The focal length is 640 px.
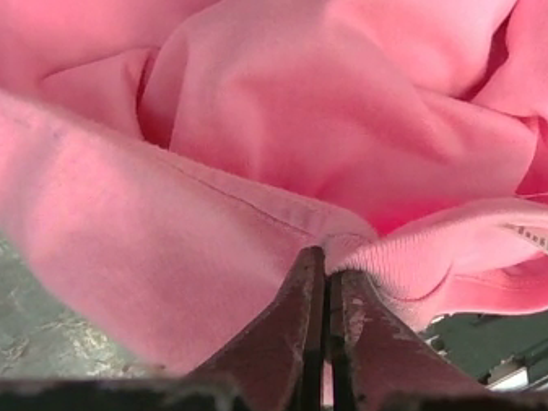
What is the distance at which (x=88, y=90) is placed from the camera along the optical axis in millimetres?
227

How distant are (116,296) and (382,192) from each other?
8.6 centimetres

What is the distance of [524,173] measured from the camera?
214 mm

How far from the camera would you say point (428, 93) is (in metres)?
0.206

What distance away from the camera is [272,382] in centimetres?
7.7

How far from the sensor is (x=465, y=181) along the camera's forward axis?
20.4cm

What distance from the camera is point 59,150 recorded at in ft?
0.588

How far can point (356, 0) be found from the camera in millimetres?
191

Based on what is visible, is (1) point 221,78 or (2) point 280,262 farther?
(1) point 221,78

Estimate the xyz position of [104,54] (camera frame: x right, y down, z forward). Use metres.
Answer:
(-0.061, -0.055, 0.235)

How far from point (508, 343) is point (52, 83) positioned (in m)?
0.240

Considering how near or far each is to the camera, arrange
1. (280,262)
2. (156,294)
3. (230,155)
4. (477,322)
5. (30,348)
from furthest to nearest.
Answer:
(477,322), (30,348), (230,155), (156,294), (280,262)

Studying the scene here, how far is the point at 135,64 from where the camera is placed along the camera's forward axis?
0.754 ft

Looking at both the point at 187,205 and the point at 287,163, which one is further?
the point at 287,163

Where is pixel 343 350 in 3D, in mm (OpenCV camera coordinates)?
(10, 20, 88)

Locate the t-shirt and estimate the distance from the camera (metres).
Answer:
(345, 103), 0.195 metres

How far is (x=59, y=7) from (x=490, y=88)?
15.5 centimetres

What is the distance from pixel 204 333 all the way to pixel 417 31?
0.381ft
